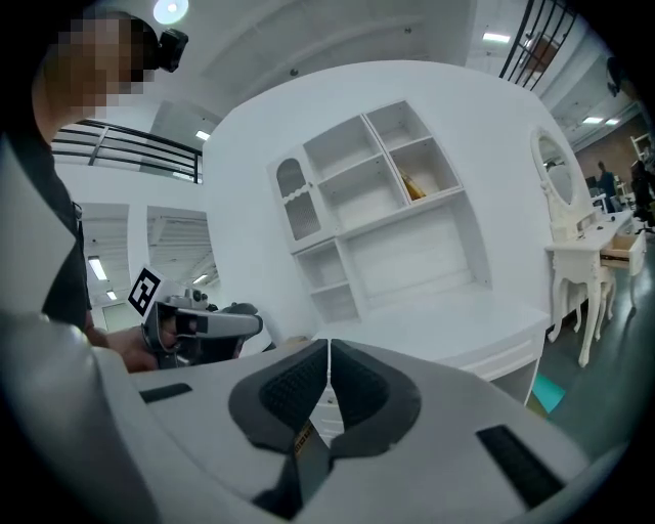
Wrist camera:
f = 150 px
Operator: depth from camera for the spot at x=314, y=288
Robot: Estimated at 98.6 centimeters.
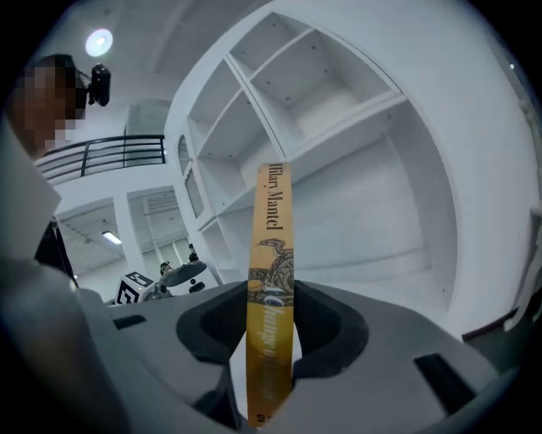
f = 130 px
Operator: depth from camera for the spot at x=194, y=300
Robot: Estimated at 6.0 centimeters.
